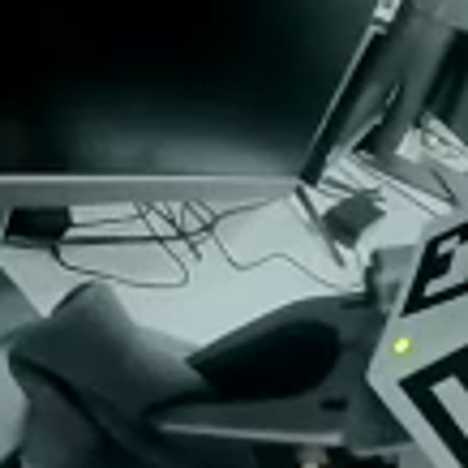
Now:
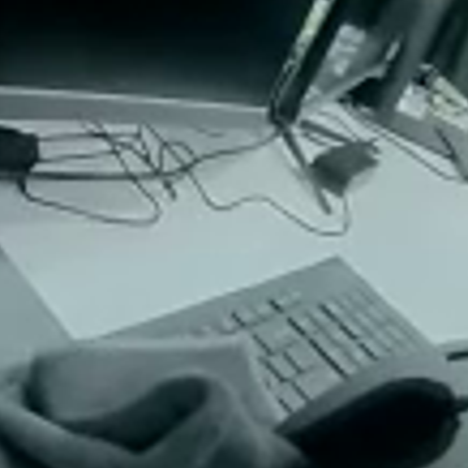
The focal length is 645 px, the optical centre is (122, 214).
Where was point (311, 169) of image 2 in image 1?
[323, 222]
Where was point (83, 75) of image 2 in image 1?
[135, 159]
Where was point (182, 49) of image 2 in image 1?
[224, 130]
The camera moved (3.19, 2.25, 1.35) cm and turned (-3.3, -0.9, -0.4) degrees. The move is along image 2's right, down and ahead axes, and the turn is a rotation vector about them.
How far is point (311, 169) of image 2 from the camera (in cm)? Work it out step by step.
Same point in image 1: (323, 222)
Lens distortion: too large to triangulate
Depth by eye ≈ 72.8 cm
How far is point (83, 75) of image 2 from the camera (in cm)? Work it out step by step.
Same point in image 1: (135, 159)
Lens distortion: small
Without the rotation = (135, 159) rotated by (3.3, 0.9, 0.4) degrees = (146, 121)
Disparity in x = 146 − 83 = 63 px
Pixels from centre = 146 − 122 = 24 px
Depth = (focal length × move right − pixels from centre × move ahead) ÷ disparity = (645 × 3.19 − 24 × 1.35) ÷ 63 = (2057.55 − 32.4) ÷ 63 = 2025.15 ÷ 63 = 32.1 cm
